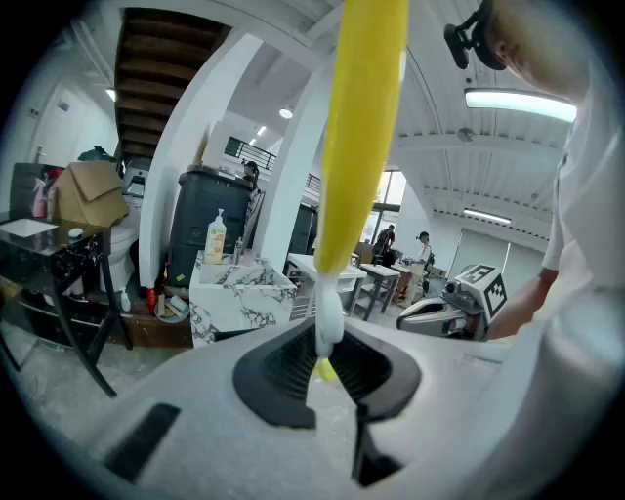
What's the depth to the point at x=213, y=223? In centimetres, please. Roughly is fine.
71 centimetres
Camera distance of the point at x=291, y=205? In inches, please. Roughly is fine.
42 inches
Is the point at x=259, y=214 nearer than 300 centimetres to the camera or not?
yes
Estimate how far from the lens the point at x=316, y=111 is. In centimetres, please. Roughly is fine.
93 centimetres
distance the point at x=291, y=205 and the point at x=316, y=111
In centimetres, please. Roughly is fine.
81 centimetres
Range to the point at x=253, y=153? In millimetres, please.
4960 millimetres
